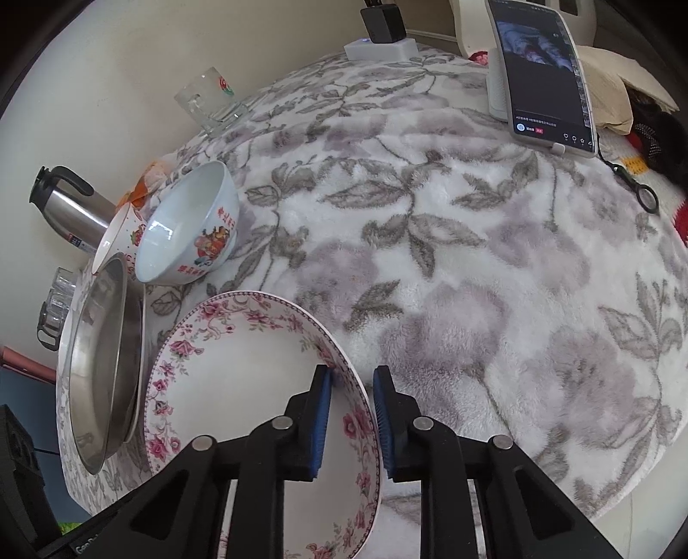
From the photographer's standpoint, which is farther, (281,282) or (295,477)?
(281,282)

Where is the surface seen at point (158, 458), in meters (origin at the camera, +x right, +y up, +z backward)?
(-0.143, -0.117, -0.135)

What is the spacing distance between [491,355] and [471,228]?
7.3 centimetres

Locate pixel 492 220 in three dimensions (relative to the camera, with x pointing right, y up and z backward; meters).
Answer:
(0.085, 0.049, -0.135)

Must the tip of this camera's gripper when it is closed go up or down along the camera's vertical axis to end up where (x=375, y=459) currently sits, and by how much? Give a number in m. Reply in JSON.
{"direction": "down", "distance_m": 0.026}

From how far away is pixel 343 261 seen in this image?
160mm

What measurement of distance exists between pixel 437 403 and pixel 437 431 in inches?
1.85

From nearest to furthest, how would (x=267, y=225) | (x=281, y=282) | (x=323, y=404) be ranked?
(x=323, y=404)
(x=281, y=282)
(x=267, y=225)

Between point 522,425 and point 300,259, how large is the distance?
163 mm

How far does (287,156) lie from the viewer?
0.23 m

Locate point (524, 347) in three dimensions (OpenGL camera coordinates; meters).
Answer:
(0.086, -0.021, -0.109)

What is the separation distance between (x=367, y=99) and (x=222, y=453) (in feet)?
1.04

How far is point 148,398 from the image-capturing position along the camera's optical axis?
0.15m

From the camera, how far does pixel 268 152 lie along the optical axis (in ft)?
0.80

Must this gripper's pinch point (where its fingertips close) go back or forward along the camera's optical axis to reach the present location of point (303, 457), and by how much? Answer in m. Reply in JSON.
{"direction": "back", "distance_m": 0.062}

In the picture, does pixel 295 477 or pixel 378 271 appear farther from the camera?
pixel 378 271

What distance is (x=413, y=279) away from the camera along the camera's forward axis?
141 mm

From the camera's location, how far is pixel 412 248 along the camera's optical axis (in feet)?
0.48

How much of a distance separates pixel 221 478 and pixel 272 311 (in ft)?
0.31

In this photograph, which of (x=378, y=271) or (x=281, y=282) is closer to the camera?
(x=378, y=271)

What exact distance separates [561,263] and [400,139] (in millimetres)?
152

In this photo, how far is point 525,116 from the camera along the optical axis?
125mm

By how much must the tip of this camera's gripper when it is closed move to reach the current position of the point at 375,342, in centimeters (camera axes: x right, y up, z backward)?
(1.3, 1.6, -0.8)

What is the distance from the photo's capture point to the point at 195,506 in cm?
4.1

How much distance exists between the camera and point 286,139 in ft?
0.76

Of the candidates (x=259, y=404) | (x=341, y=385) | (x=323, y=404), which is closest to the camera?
(x=323, y=404)

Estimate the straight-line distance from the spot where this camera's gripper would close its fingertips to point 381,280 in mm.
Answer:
56
